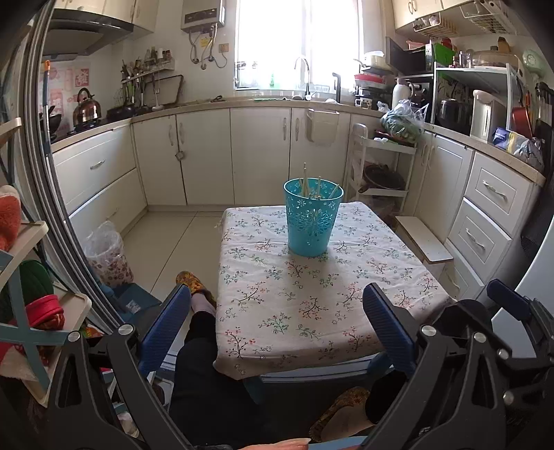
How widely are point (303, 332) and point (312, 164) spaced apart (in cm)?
116.6

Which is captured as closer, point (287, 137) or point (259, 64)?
point (287, 137)

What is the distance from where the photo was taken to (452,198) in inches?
29.09

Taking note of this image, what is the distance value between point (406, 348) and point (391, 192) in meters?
1.281

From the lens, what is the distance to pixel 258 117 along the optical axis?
1.169m

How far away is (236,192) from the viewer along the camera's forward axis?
1.441 m

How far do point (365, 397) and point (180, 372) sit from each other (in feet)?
1.786

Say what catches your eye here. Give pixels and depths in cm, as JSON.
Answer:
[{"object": "teal perforated cup", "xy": [310, 218], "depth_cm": 44.6}, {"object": "small table", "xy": [311, 312], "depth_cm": 36.7}]

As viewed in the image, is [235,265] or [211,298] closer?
[235,265]

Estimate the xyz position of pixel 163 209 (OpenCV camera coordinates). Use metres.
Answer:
(-0.876, -0.118, 1.505)

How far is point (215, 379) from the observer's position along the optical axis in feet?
0.932

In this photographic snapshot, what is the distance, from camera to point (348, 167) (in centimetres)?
130.2

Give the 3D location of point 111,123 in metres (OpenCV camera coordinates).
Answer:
(-1.016, -0.626, 0.916)

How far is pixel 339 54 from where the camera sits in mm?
1358

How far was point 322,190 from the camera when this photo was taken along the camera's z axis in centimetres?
52.0

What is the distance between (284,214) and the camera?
67.7 cm

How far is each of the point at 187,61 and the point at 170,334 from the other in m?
2.033

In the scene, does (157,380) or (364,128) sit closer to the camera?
(157,380)
